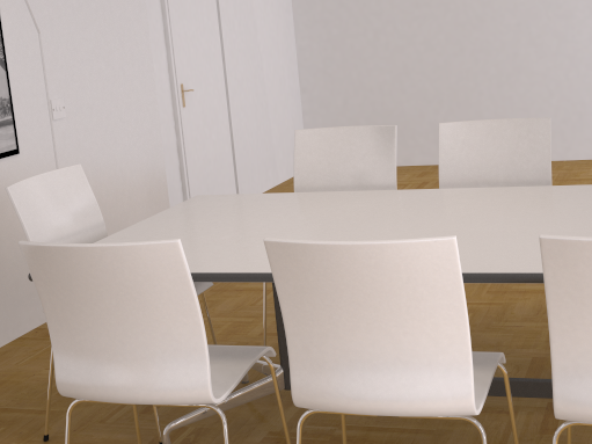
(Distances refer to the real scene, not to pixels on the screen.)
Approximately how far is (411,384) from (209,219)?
1.51 m

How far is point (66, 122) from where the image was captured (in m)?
5.50

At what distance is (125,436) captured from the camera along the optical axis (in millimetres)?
3776

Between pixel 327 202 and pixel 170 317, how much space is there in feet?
4.45

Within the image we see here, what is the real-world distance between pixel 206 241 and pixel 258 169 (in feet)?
16.0

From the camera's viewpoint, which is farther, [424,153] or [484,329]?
[424,153]

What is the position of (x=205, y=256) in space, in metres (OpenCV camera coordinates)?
(-0.28, 0.11, 3.26)

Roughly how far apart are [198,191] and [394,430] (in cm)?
393

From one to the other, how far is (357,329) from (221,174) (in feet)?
17.0

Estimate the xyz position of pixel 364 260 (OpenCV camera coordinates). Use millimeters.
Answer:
(159, 88, 2388)

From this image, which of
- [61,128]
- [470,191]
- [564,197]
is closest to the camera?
[564,197]

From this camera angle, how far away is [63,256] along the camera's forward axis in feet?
8.79

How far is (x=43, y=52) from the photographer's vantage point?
5310mm

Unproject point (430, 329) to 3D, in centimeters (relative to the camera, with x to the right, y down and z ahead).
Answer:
(32, 26, 245)

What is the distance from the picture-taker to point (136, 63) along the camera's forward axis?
6.19 m

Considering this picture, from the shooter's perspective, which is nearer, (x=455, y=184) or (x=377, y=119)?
(x=455, y=184)

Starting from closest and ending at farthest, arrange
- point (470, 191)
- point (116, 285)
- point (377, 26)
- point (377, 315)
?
point (377, 315) < point (116, 285) < point (470, 191) < point (377, 26)

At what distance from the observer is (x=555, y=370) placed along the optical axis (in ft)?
7.85

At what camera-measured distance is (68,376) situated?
113 inches

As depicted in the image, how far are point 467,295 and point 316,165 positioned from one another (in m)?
1.09

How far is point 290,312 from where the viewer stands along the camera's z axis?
258 centimetres

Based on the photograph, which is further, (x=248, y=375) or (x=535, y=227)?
(x=248, y=375)

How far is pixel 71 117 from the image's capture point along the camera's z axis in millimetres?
5542
